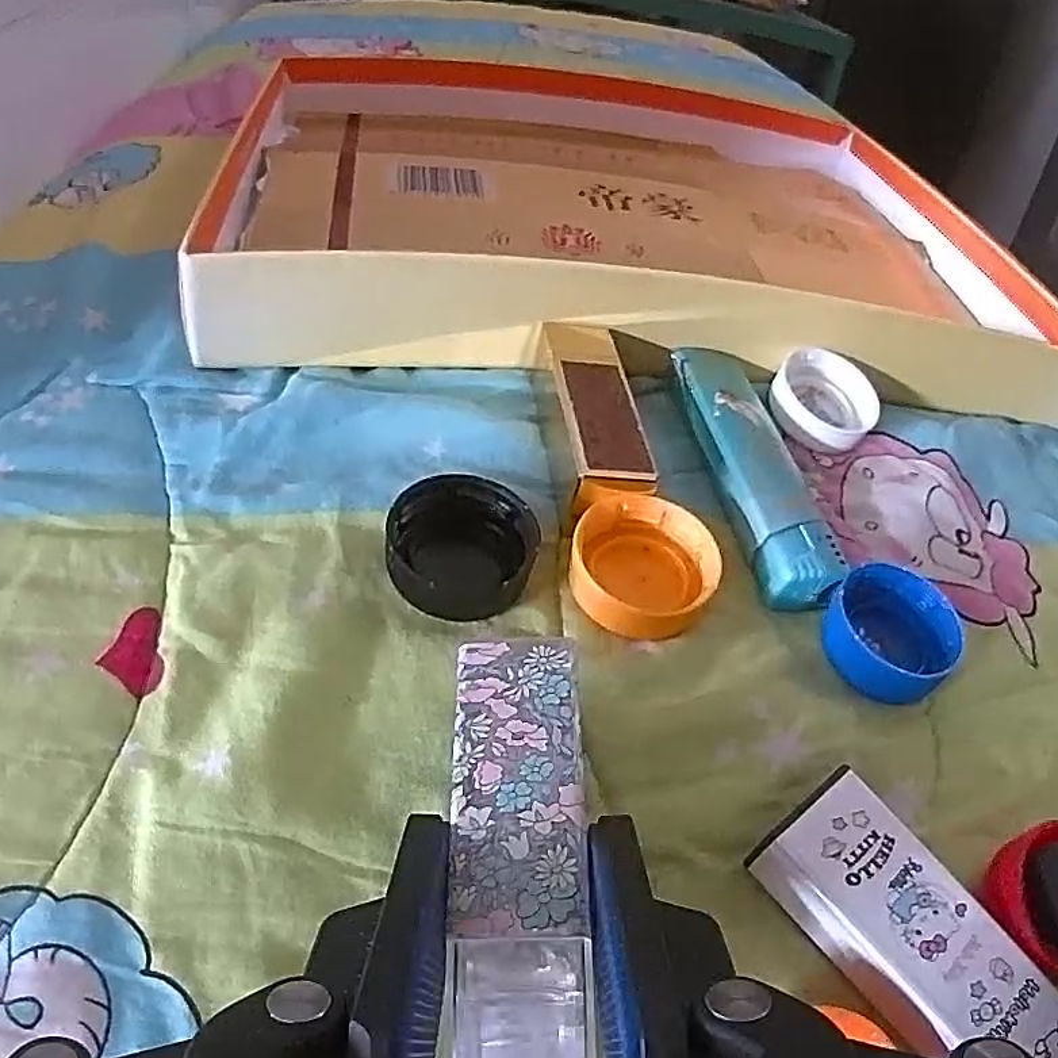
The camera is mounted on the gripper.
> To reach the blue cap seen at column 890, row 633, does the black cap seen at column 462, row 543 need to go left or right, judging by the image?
right
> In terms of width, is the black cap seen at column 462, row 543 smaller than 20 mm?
no
